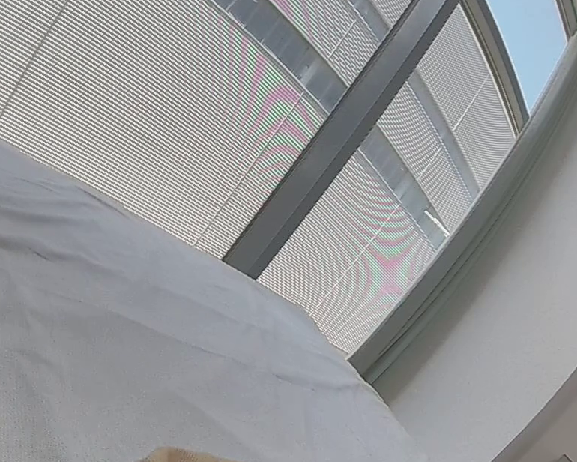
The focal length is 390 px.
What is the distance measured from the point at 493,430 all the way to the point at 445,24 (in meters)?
1.743

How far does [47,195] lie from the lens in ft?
2.239

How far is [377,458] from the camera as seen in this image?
740 millimetres

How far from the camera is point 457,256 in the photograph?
207.6 centimetres

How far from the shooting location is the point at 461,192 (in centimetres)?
214.6

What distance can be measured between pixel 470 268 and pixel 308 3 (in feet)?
4.973

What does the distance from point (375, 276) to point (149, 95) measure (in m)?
1.370

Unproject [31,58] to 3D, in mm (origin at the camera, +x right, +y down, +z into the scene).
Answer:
(-659, -512, 881)

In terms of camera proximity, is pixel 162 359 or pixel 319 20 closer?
pixel 162 359

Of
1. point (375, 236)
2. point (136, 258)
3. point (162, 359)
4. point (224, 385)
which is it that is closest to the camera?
point (162, 359)

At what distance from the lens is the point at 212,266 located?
121.6cm

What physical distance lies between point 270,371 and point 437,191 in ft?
5.198

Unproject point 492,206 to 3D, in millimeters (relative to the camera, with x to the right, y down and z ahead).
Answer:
(1073, -148, 2064)

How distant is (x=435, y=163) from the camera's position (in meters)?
1.929

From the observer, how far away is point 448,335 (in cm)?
205.1

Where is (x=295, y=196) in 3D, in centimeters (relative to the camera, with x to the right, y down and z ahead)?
(2.9, -13.0, 153.8)

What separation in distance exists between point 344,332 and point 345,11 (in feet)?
4.845

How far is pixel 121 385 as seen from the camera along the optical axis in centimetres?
34.8

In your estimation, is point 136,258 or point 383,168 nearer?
point 136,258

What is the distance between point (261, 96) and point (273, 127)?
5.18 inches

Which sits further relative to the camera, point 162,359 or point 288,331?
point 288,331

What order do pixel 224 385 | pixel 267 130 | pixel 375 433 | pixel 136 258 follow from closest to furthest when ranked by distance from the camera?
1. pixel 224 385
2. pixel 136 258
3. pixel 375 433
4. pixel 267 130

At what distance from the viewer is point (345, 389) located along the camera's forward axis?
1.040 meters
